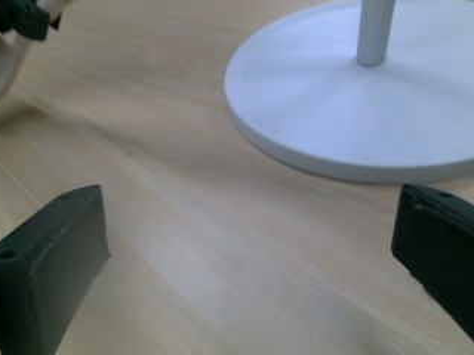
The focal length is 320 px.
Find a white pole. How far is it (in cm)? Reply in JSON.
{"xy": [368, 55], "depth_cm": 20.9}
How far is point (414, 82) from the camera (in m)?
0.193
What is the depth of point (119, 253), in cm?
16.6
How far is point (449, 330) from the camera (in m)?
0.115
